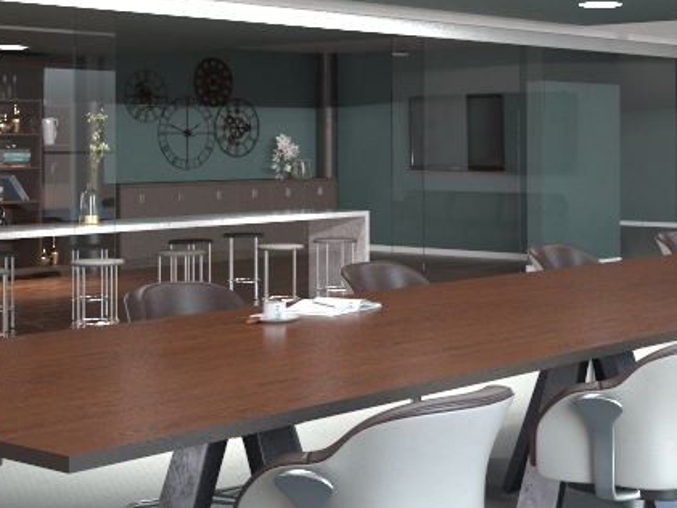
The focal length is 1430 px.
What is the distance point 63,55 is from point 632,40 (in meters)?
4.92

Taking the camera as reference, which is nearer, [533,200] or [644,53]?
[533,200]

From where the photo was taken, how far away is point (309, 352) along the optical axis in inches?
143

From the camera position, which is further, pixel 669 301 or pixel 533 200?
pixel 533 200

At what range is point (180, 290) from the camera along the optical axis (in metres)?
4.92

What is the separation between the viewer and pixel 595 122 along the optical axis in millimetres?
10118

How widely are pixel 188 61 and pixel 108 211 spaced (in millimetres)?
8035

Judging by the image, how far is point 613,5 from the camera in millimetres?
8118

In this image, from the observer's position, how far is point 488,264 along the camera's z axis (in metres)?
9.29

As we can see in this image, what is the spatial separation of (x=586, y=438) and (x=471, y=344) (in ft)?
1.35

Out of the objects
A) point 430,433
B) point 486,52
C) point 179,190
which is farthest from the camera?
point 179,190

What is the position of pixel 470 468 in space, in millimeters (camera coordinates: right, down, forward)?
(253, 409, 2755)

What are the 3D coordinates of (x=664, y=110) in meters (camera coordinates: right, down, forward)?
(2.52, -1.10, 10.80)

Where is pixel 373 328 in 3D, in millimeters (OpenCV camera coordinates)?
(102, 210, 4067)

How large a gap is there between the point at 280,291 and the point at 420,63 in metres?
3.58

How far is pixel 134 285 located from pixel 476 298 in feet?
26.4

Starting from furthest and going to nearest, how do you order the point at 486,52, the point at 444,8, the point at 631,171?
the point at 631,171 → the point at 486,52 → the point at 444,8

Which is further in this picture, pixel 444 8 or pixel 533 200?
pixel 533 200

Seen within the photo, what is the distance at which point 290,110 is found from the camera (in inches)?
631

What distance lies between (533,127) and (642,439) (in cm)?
634

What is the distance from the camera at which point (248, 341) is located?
12.6ft

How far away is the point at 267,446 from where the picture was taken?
358 cm

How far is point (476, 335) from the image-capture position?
12.8ft
